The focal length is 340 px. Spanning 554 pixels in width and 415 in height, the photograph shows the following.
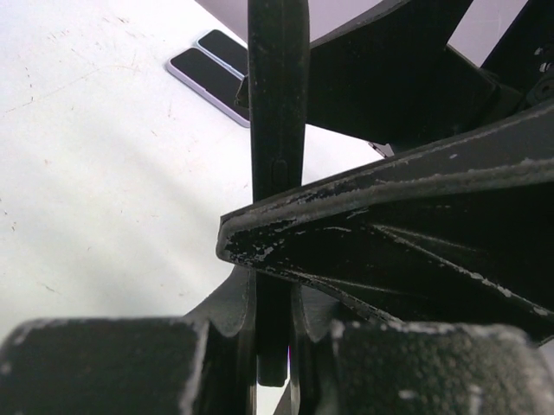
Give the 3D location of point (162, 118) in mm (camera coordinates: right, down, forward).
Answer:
(-149, -116, 428)

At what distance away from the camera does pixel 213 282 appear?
34.8cm

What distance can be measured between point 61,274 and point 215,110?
0.958 feet

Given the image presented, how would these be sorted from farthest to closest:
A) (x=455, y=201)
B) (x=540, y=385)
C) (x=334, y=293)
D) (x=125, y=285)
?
(x=125, y=285), (x=334, y=293), (x=455, y=201), (x=540, y=385)

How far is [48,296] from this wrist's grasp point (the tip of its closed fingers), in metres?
0.234

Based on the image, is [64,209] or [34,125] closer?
[64,209]

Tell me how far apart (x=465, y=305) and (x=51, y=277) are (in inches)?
12.38

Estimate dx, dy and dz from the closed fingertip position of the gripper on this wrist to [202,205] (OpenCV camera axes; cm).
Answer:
(-8.7, -2.3, 24.0)

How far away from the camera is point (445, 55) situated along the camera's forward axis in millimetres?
145

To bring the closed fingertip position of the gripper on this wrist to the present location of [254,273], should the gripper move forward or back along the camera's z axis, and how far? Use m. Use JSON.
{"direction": "back", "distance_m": 0.040}

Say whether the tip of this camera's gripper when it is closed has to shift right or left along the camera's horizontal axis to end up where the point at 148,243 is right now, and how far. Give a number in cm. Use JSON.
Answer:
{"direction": "left", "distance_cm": 13.0}

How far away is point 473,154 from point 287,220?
0.040 metres

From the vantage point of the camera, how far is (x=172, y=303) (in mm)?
318

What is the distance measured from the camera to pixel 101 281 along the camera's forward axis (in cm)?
30.0

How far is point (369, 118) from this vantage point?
16.2 centimetres

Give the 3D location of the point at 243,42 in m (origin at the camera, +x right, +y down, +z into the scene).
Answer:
(-0.065, -0.299, 0.599)

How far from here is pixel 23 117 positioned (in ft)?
1.133

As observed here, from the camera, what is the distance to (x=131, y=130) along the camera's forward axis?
398 mm

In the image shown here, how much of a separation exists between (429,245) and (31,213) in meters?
0.343

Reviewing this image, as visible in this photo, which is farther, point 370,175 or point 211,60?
point 211,60

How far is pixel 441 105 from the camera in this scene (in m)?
0.144

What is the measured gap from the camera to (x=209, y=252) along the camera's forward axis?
362mm

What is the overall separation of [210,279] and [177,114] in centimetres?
22.8

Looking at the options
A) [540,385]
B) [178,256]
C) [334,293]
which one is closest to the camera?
[540,385]

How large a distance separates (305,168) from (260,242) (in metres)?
0.431

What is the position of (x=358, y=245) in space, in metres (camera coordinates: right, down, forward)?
(0.019, 0.008, 0.079)

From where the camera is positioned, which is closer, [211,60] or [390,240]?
[390,240]
